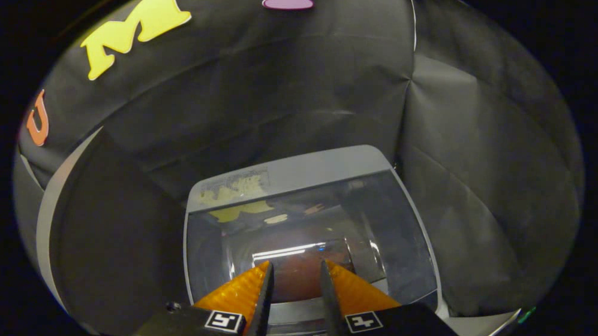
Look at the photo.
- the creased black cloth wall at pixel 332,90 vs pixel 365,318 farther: The creased black cloth wall at pixel 332,90.
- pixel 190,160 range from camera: 25.9 inches.
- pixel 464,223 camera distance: 16.9 inches.
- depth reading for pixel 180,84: 16.9 inches.
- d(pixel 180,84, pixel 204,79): 3.0 inches.
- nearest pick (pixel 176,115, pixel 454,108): Pixel 454,108.
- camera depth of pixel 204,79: 17.9 inches.
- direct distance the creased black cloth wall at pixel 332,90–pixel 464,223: 26.8 inches.
